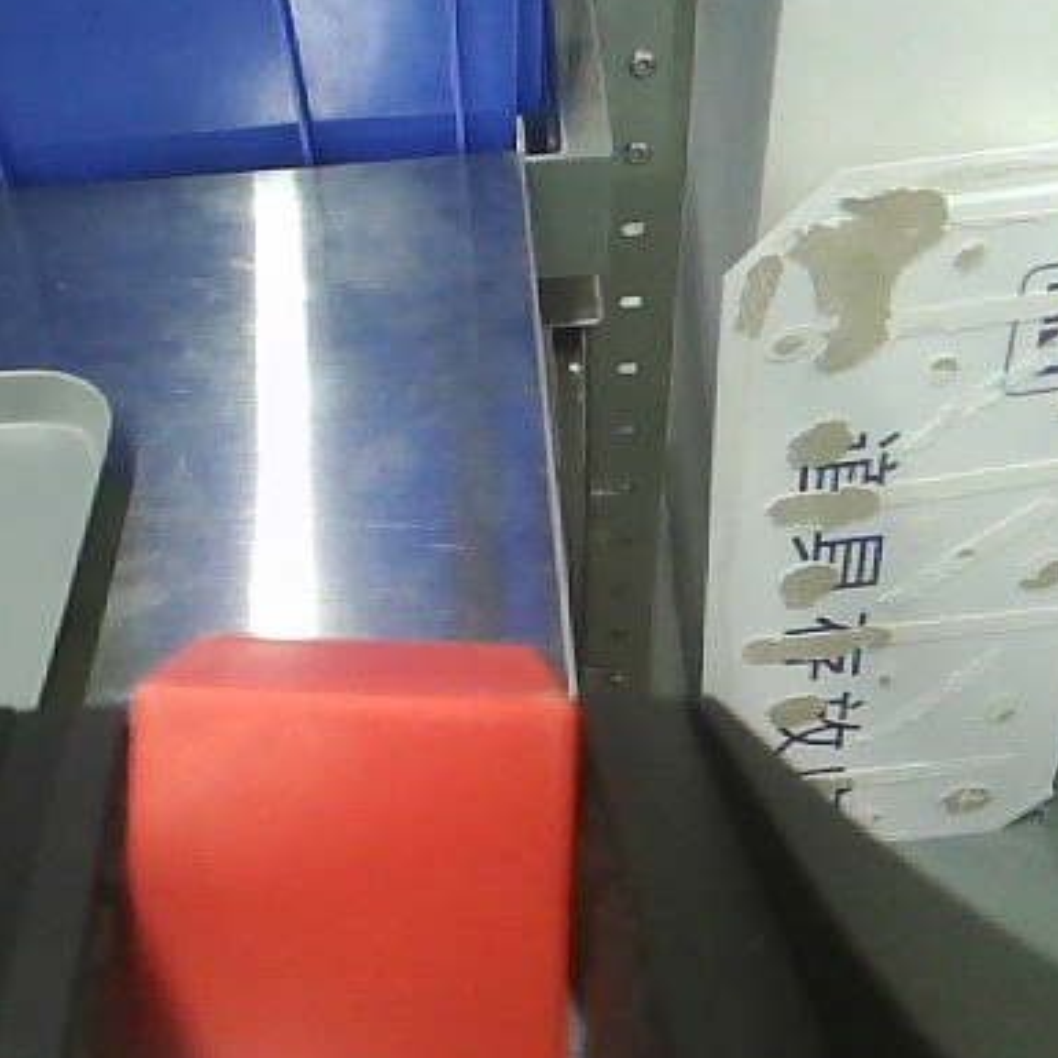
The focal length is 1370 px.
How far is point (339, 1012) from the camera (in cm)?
9.9
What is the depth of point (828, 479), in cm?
94.1
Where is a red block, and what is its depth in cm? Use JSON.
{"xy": [350, 809], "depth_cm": 9.8}
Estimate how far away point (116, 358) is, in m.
0.493
